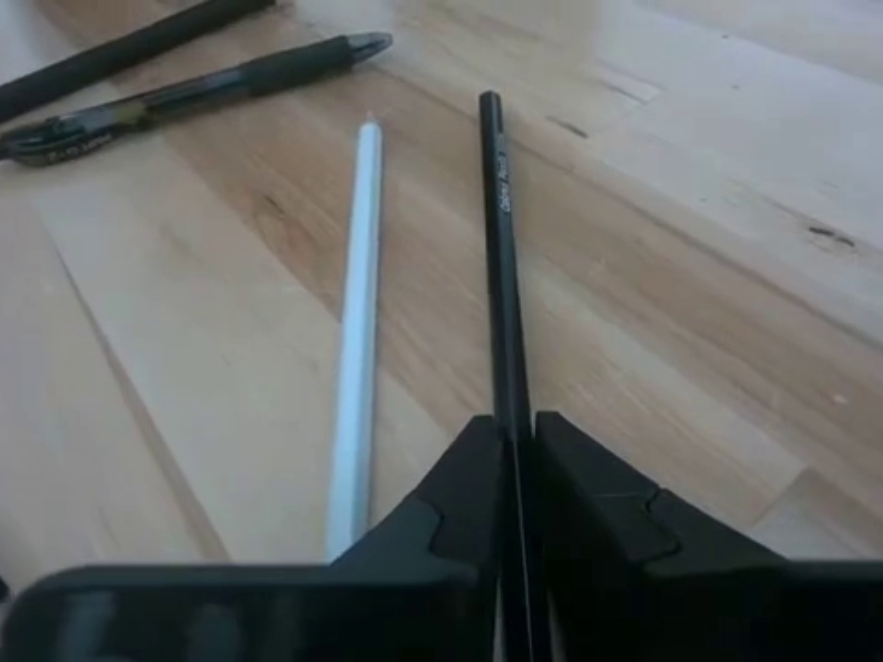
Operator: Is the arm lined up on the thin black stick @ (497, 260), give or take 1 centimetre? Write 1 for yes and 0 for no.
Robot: 0
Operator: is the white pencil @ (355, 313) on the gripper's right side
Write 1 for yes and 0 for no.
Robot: 0
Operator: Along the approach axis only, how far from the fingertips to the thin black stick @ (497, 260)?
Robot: The along-axis distance from the fingertips to the thin black stick @ (497, 260) works out to 4 centimetres.
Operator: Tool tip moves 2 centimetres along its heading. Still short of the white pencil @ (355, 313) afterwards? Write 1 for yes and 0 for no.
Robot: 1
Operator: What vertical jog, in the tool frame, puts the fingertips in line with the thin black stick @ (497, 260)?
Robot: The up/down move of the end effector in its own frame that lines it up with the thin black stick @ (497, 260) is 2 centimetres up.
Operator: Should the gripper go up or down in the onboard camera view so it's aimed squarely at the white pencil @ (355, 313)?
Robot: From the wrist cam's viewpoint, getting the tool on the white pencil @ (355, 313) means going up.
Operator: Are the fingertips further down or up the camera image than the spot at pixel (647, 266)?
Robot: The fingertips are further down in the camera image.
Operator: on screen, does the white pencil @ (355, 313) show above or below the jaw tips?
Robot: The white pencil @ (355, 313) appears above the jaw tips in the image.
